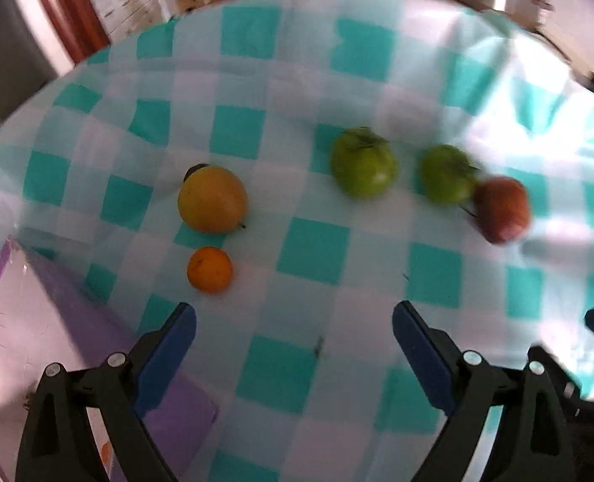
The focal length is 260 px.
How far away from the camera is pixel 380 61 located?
18.8 centimetres

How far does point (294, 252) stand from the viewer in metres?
0.23

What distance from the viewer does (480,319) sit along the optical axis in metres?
0.18

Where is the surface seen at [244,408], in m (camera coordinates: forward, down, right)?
(0.176, 0.136, -0.042)

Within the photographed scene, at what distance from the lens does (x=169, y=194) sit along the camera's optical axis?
0.27m

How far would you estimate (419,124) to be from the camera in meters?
0.22

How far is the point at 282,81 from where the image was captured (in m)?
0.22

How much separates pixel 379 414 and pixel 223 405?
126mm

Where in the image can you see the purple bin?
(55, 337)

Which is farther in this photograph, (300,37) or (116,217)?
(116,217)

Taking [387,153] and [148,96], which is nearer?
[387,153]

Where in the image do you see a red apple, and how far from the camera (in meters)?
(501, 209), 0.177 meters

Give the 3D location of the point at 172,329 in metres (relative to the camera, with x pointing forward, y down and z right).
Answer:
(0.087, 0.034, -0.047)

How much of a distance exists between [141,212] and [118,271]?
74 millimetres

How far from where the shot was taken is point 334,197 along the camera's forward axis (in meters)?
0.25

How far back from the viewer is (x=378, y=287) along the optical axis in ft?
0.68

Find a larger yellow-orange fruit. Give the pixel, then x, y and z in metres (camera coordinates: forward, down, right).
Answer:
(212, 199), at (0.210, -0.035, -0.071)

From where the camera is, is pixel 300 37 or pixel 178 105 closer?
pixel 300 37

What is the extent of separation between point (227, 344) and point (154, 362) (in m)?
0.14

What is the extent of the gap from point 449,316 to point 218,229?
0.22 metres
